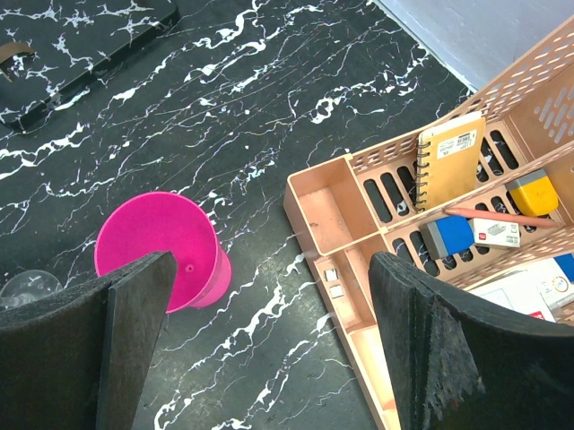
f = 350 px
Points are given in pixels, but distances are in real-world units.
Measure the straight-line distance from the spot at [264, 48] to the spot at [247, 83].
0.059 m

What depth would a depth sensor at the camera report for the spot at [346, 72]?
0.473 m

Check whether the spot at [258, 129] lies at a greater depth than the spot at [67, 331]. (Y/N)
Y

